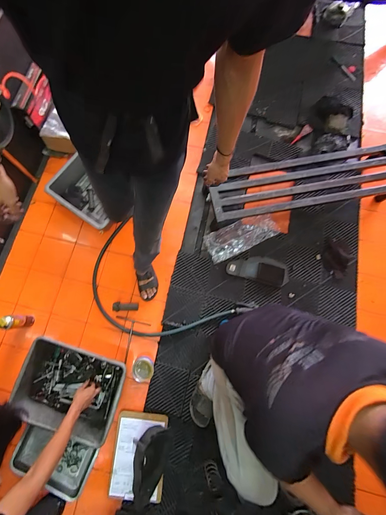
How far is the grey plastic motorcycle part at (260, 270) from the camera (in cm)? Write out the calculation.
Edges: (226, 263), (288, 279)
Physical size ≈ 34.9 cm
Size in the image = √((288 - 226)² + (279 - 263)²) = 64 px
Focal length ≈ 240 px
Distance = focal length · physical size / size in the image = 240 · 34.9 / 64 = 130.9 cm
